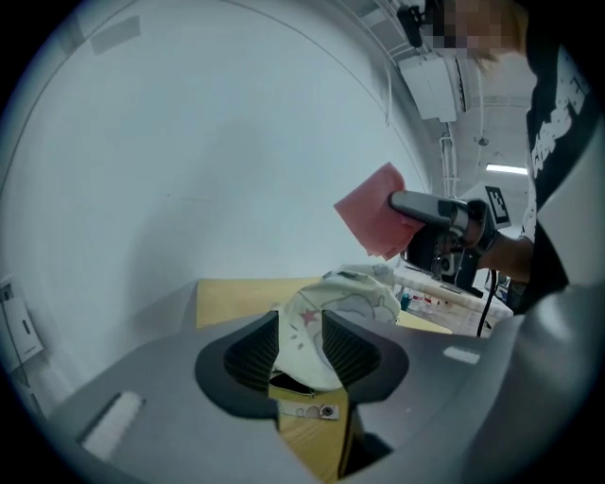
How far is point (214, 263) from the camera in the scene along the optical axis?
42.6 cm

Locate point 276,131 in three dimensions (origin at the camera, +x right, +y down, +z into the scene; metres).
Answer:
(-0.106, -0.422, 0.466)

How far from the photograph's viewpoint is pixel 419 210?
13.7 centimetres

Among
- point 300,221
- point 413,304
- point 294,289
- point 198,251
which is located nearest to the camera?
point 198,251

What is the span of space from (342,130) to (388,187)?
0.743 metres

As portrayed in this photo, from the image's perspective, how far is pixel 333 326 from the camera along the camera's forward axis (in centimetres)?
8.6

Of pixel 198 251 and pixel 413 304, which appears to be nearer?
pixel 198 251

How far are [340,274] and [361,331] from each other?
23.9 cm

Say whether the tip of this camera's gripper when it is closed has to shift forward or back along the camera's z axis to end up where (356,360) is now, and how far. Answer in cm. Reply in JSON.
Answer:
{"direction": "back", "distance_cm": 4.8}

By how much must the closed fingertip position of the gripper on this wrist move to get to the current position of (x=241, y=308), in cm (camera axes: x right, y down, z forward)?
(-16.3, 11.6, 20.6)

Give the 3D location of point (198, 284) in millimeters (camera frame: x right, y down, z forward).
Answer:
(-353, 145, 398)

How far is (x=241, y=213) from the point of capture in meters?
0.454

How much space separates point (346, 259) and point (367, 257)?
26.8cm

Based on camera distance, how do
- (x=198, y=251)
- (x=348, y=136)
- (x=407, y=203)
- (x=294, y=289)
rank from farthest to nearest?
(x=348, y=136) → (x=294, y=289) → (x=198, y=251) → (x=407, y=203)

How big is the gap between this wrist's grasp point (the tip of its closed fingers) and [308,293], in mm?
188

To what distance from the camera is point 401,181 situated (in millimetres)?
159

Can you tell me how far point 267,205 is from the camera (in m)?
0.503

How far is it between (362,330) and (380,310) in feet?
0.714

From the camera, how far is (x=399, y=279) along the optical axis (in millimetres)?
1105

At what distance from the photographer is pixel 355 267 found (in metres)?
0.363

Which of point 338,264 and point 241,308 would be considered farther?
point 338,264

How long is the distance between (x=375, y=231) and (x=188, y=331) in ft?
2.172

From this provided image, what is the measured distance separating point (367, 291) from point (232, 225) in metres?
0.435

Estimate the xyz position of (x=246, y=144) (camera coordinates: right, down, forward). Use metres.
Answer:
(-0.199, -0.333, 0.415)

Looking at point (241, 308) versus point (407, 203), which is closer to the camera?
point (407, 203)

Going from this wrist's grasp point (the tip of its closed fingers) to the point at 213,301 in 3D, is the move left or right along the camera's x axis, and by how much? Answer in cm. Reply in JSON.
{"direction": "left", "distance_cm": 23.6}

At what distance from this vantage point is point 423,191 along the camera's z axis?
1926 mm
